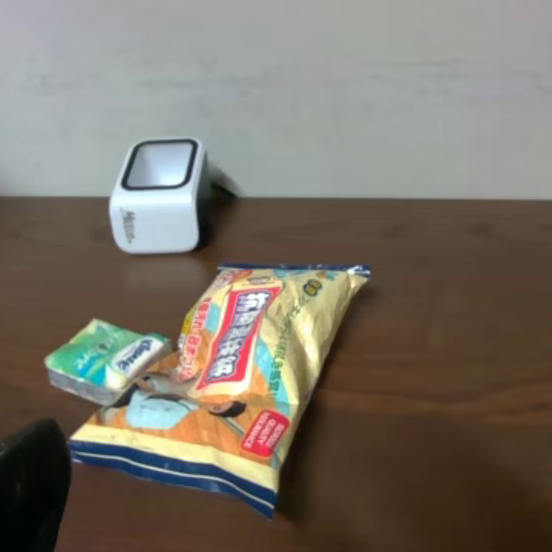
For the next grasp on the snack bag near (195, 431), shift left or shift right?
left
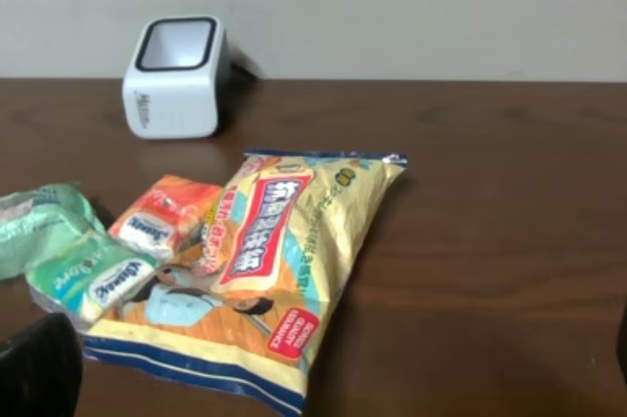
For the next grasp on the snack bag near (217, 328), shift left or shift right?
left
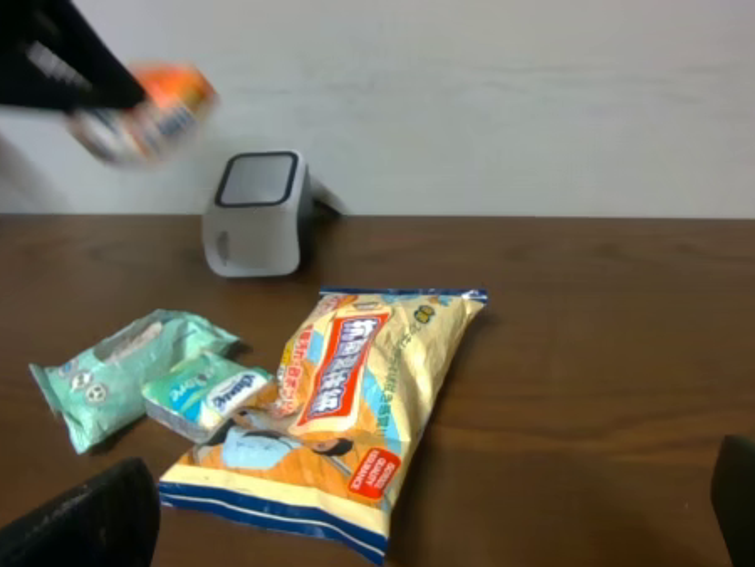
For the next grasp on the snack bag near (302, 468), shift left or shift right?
left
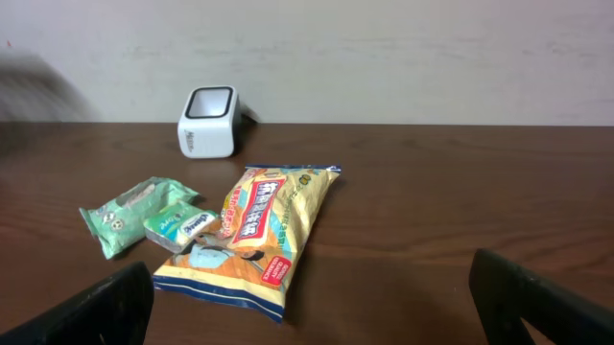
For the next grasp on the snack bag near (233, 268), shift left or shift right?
left
